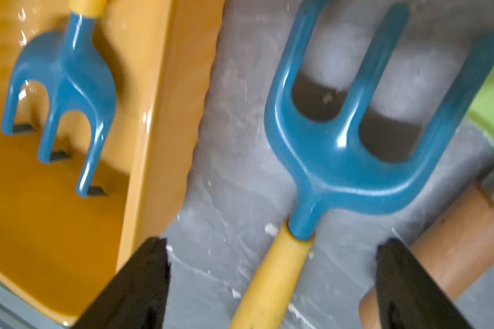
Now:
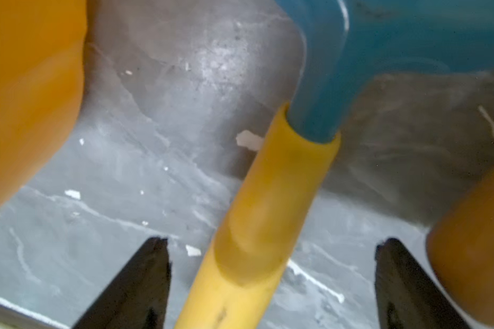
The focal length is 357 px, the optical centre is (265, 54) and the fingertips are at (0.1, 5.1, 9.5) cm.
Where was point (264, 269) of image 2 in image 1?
[275, 306]
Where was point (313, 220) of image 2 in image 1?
[305, 283]
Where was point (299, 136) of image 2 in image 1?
[291, 236]
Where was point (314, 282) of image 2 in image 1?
[308, 324]
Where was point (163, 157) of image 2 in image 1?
[223, 233]
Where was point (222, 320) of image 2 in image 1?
out of view
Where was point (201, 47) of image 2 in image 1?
[248, 176]
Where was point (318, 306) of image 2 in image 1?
out of view
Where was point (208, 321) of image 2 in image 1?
out of view
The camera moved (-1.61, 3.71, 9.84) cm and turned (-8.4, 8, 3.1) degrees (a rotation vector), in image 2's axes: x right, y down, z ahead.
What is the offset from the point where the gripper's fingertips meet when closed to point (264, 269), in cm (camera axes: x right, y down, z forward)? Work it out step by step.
In image 1: (275, 306)
Lens distortion: small, but non-square pixels can throw off triangulation
Estimated depth: about 9.6 cm
Right of the camera: about 0.0 cm
Down from the camera: about 5.4 cm
From the fingertips = (right, down, depth) - fingertips = (0.0, 5.4, 9.6) - (0.1, 5.1, 9.5) = (-0.1, 0.3, 0.1) cm
Would closing now pinch that exact spot? yes
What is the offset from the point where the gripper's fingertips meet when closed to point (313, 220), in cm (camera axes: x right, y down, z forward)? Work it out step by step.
In image 1: (305, 283)
Lens distortion: small
Without the rotation = (305, 283) rotated by (8.4, -8, -3.1) degrees = (264, 213)
Disparity in x = 264 - 313 = -49 px
Pixels from centre = 264 - 265 = -1 px
Depth = (focal length * move right - pixels from centre * move ahead) / disparity = (357 * (-1.61) - (-1) * 9.84) / (-49) = (-574.77 - (-9.84)) / (-49) = -564.93 / (-49) = 11.5 cm
Right of the camera: about 1.5 cm
Down from the camera: about 5.0 cm
From the fingertips = (right, down, depth) - fingertips = (1.5, 5.0, 11.5) - (0.1, 5.1, 9.5) = (1.4, -0.1, 2.0) cm
Would closing now pinch that exact spot? no
